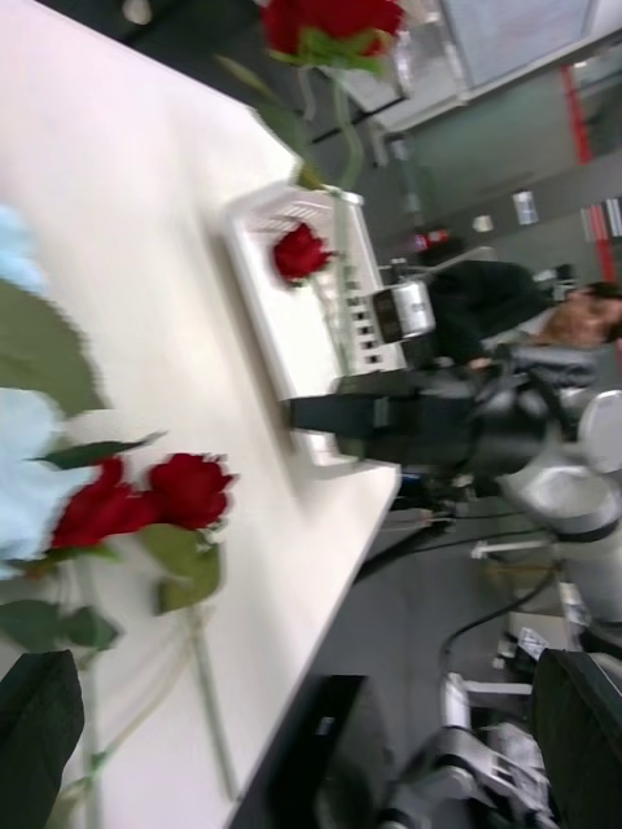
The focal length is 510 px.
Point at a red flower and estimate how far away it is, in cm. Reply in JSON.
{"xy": [180, 490], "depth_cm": 41.5}
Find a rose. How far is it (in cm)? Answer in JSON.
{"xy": [301, 251], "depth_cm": 69.9}
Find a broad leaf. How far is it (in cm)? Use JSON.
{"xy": [33, 626], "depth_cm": 30.3}
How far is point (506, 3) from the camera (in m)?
3.085
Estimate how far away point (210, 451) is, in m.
0.529
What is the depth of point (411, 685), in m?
2.859
